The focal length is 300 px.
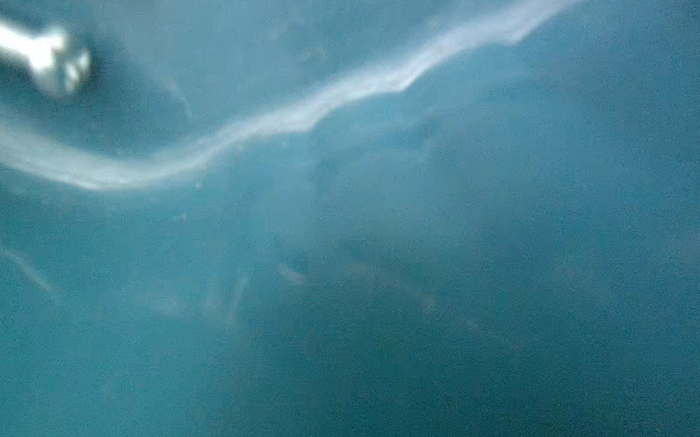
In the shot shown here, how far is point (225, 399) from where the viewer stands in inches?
1.95

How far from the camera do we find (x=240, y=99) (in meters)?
0.048

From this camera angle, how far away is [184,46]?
0.043m

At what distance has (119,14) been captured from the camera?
0.132ft

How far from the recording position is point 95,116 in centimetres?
4.6

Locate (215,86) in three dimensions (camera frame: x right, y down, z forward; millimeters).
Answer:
(-22, -20, 47)

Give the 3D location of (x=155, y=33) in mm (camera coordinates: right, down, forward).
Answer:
(-29, -26, 42)

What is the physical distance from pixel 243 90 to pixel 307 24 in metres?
0.014

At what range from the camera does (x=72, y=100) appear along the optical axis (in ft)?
0.143

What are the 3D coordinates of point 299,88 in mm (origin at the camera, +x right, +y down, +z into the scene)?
(-8, -20, 48)

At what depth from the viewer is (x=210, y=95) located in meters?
0.047

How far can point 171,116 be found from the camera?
4.8cm

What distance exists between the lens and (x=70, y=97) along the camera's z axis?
43mm

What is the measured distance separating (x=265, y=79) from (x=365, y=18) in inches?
0.68
